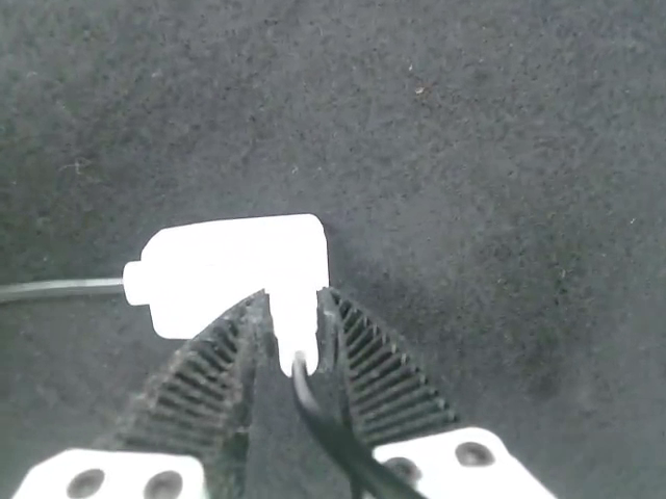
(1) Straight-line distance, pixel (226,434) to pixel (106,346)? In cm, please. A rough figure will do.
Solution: 8 cm.
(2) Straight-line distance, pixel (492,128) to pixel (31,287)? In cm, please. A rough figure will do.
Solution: 14 cm.
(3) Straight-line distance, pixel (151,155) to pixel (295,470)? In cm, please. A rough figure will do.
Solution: 11 cm.
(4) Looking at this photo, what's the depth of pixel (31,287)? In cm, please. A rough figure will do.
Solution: 14 cm.
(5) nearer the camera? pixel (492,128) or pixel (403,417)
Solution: Pixel (403,417).
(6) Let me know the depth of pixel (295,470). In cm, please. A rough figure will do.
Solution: 16 cm.
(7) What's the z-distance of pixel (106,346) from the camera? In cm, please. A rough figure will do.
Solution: 14 cm.
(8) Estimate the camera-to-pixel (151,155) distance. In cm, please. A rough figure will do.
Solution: 13 cm.
